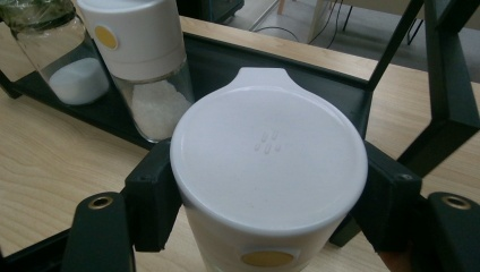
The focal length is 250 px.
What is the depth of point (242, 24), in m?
1.816
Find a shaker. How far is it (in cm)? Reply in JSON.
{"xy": [140, 62], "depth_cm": 16.3}
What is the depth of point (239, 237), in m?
0.064
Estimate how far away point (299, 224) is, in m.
0.061
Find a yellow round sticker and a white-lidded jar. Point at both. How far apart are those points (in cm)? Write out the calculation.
Yellow round sticker: at (267, 258), depth ≈ 7.0 cm
White-lidded jar: at (270, 170), depth ≈ 7.0 cm
Gap across the image ≈ 2.5 cm
Depth gap = 7.0 − 7.0 = 0.0 cm
Distance = √(gap across the image² + depth gap²) = √(2.5² + 0.0²) = 2.5 cm
